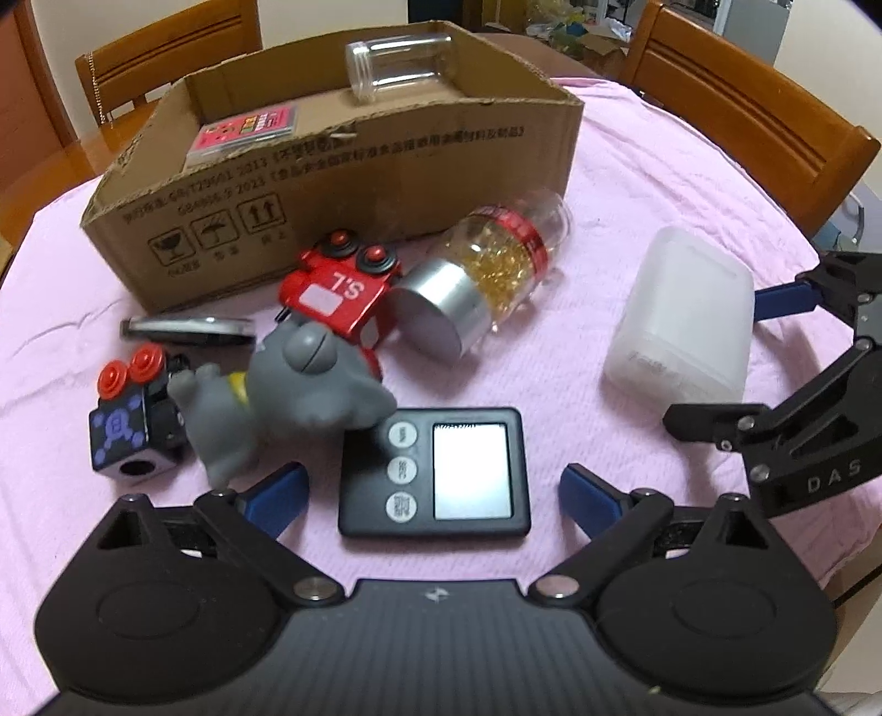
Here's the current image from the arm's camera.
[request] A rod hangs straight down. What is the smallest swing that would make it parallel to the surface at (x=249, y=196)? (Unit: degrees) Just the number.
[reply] 1
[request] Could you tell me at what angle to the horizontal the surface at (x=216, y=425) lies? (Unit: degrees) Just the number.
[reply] 34
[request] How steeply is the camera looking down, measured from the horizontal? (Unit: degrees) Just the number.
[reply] 59
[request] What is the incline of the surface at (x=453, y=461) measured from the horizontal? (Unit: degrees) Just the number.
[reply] 3
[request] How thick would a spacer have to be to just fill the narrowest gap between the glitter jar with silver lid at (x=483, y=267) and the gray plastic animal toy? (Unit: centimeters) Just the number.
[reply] 2.8
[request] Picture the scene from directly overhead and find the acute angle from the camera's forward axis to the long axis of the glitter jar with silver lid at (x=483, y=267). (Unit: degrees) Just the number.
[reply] 39
